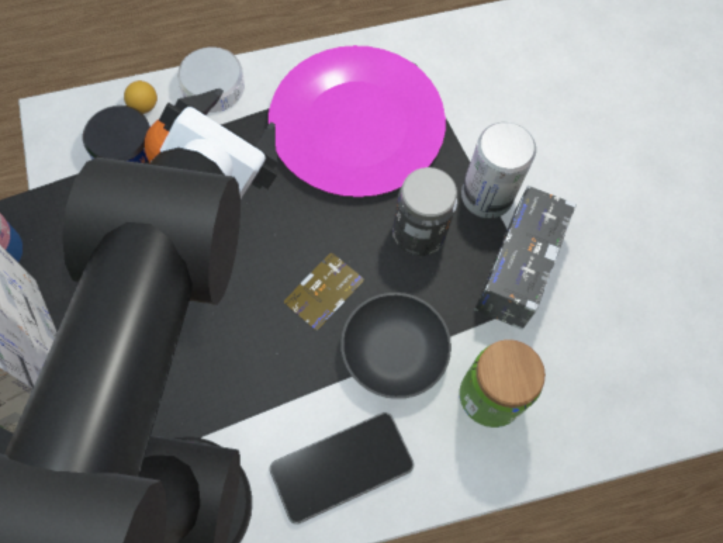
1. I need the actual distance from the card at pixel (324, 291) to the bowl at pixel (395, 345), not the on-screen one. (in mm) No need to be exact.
~107 mm
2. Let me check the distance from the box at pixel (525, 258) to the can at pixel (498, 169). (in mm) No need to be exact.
~103 mm
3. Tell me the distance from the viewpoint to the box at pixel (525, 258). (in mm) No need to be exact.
~859 mm
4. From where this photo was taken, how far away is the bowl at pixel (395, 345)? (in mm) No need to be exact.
~884 mm
